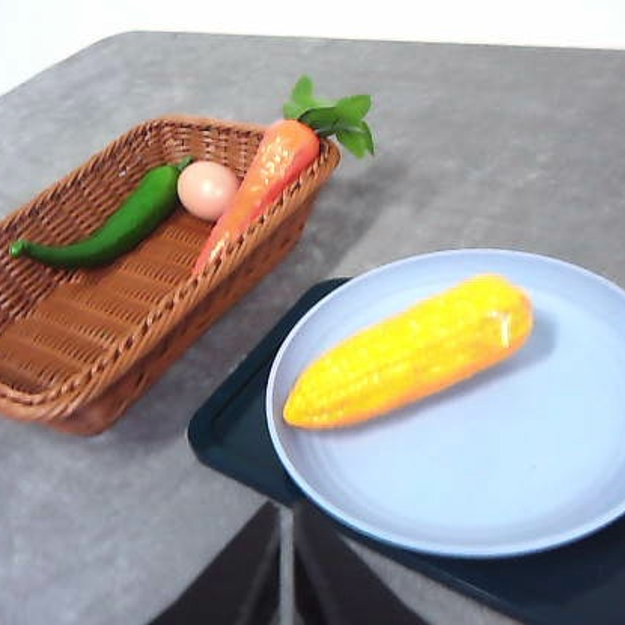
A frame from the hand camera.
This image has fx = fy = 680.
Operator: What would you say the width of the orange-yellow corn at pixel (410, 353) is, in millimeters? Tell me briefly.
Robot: Maybe 44 mm.
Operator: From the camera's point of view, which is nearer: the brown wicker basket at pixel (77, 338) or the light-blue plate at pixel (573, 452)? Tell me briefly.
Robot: That's the light-blue plate.
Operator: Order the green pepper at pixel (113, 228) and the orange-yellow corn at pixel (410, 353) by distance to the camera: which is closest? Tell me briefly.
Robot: It's the orange-yellow corn.
